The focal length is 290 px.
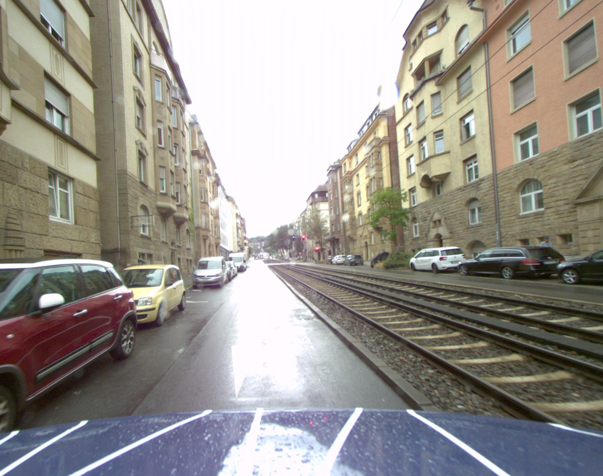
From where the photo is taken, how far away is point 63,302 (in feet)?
10.4

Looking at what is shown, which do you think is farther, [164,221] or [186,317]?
[164,221]

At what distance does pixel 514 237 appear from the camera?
68.1 feet

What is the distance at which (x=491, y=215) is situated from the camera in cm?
2272

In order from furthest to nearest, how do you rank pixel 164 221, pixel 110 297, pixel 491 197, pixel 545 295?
pixel 491 197, pixel 164 221, pixel 545 295, pixel 110 297

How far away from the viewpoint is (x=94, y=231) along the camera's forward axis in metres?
11.1

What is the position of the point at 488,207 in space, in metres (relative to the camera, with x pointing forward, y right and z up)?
(22.90, 12.71, 1.99)

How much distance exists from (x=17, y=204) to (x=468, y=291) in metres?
14.9

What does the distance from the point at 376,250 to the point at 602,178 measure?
27.4 meters

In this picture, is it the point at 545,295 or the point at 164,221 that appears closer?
the point at 545,295

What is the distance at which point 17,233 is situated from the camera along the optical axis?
719 centimetres

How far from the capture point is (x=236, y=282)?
799 inches

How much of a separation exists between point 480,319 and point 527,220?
15597 mm

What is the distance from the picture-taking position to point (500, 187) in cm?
2186

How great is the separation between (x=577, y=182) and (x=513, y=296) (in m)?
11.3

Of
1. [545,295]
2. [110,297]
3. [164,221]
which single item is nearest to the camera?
[110,297]

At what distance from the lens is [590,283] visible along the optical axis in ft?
38.9

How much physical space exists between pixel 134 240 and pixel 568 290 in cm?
1903

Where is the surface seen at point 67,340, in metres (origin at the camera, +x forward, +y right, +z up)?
(2.92, -2.69, -1.16)

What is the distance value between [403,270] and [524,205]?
8.92 meters

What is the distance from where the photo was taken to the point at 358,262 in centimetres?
3847

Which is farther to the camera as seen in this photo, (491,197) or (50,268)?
(491,197)

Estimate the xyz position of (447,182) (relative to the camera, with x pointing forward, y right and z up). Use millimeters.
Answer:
(27368, 11929, 4503)
